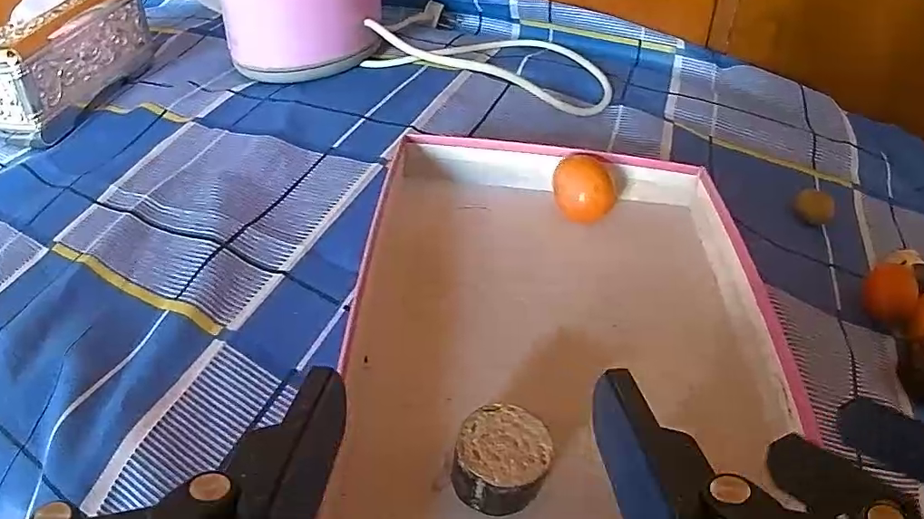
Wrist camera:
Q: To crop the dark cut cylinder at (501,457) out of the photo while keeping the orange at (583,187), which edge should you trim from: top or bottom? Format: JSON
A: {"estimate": "bottom"}
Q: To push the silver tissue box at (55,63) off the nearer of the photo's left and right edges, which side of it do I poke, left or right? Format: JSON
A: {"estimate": "right"}
